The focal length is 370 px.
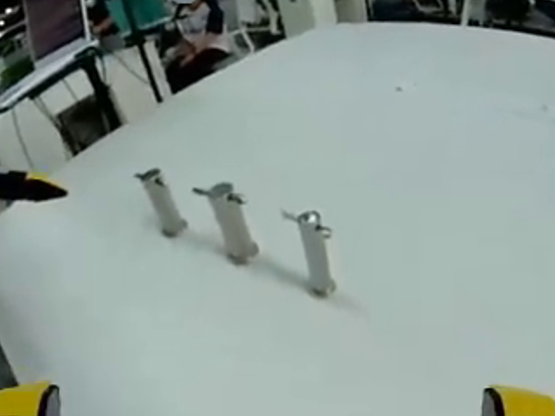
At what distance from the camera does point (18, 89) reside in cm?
59.0

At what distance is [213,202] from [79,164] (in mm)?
450

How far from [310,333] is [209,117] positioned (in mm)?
451

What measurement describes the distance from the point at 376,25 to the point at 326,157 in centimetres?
82.4

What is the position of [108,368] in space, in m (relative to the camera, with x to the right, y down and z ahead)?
(-0.121, 0.115, 0.228)

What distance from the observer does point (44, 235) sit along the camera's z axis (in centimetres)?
40.9

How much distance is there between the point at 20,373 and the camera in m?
0.23

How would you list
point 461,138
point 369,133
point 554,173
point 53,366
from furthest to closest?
point 369,133
point 461,138
point 554,173
point 53,366

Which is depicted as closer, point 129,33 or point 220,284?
point 220,284

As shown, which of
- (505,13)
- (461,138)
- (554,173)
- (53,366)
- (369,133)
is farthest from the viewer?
(505,13)

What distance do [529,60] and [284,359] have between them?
0.74m

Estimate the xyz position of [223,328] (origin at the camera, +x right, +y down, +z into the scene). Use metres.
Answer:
(-0.036, 0.082, 0.242)

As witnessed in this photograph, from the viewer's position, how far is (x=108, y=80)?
198.8 centimetres

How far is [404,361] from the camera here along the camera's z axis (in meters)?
0.19

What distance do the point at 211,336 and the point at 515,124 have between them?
1.363ft

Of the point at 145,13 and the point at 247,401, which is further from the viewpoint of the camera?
the point at 145,13

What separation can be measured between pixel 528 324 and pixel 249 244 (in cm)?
21.2

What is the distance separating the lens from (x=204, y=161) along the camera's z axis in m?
0.46

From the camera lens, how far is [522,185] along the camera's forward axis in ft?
0.95

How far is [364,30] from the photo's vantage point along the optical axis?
956 mm

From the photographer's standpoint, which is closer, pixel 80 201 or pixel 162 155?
pixel 80 201

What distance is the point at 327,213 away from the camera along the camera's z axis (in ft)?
1.05

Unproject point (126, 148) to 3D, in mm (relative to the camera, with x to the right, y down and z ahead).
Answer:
(-251, -102, 576)
